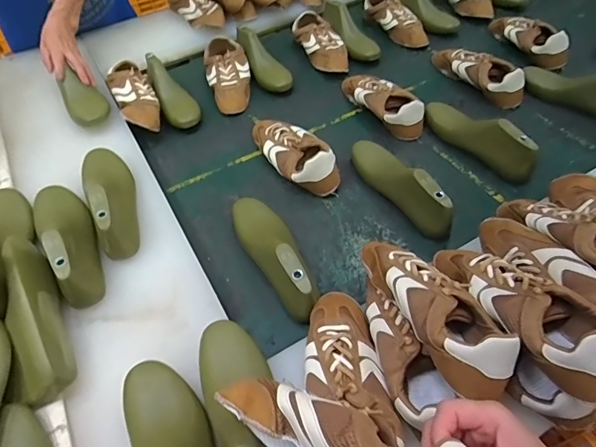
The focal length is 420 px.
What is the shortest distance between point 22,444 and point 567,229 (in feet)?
2.388

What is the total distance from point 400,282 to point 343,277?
0.583ft

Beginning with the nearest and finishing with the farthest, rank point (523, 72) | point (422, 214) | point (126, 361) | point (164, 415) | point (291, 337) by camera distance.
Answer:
1. point (164, 415)
2. point (126, 361)
3. point (291, 337)
4. point (422, 214)
5. point (523, 72)

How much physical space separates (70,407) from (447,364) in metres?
0.460

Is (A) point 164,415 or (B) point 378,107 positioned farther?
(B) point 378,107

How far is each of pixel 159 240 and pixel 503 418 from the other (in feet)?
1.834

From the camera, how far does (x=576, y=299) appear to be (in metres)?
0.478

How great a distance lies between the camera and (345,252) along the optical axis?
0.723 m

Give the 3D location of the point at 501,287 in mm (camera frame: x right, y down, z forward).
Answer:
(248, 78, 515)

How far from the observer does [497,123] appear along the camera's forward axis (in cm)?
79.1

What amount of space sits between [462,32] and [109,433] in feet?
4.075

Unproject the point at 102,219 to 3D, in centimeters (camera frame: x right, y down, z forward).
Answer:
(-29.3, -0.6, 62.2)

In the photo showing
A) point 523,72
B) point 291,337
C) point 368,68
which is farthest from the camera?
point 368,68

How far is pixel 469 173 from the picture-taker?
0.834 meters

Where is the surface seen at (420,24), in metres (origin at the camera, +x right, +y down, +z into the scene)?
(0.336, -0.544, 1.128)

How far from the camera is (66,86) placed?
89.3cm

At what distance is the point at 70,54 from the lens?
2.976 ft

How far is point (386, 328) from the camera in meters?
0.527

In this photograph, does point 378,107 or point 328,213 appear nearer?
point 328,213

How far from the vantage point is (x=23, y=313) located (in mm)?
547

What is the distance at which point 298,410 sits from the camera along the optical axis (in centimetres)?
33.9

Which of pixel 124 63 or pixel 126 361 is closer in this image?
pixel 126 361

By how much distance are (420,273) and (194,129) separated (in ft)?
2.096
